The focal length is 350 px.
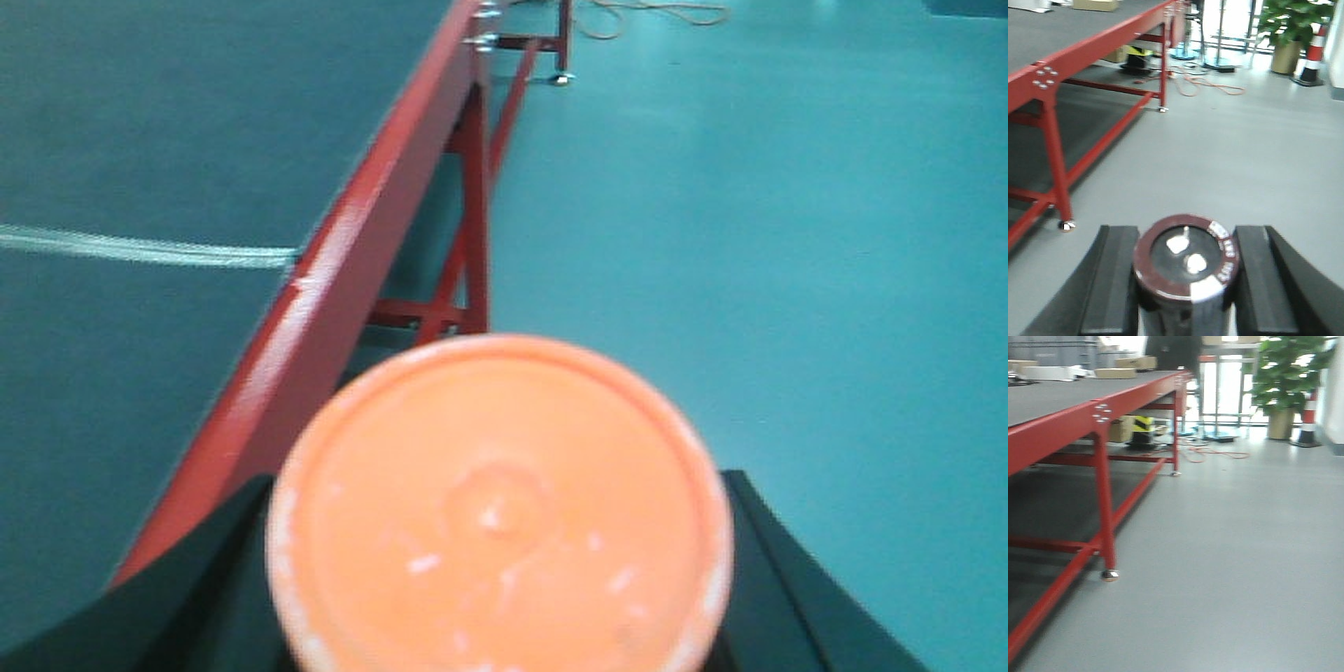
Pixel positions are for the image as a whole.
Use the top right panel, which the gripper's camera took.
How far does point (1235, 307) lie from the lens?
0.11 meters

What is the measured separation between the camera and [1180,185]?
1.89 m

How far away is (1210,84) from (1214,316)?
306.9cm

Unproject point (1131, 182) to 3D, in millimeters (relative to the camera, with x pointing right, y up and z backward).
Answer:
(-243, -79, -1912)

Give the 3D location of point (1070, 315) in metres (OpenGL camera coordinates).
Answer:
(-0.024, -0.034, -0.083)

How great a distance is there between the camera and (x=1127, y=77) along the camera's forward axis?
314.1cm

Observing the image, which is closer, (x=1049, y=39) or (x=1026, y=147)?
(x=1049, y=39)

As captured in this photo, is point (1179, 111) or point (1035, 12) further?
point (1179, 111)

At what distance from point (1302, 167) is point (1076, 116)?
160.3cm

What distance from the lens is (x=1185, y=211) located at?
170.7cm

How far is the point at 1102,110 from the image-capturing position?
2610 millimetres

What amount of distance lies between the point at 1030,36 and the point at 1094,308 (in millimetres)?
1686

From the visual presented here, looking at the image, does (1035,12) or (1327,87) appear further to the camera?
(1327,87)

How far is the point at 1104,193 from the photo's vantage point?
1835 mm

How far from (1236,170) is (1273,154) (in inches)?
12.51

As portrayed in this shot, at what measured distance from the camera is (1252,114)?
8.525 ft

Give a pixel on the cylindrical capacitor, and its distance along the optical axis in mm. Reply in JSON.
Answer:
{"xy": [1186, 263], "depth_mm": 100}

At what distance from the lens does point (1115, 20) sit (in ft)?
6.07
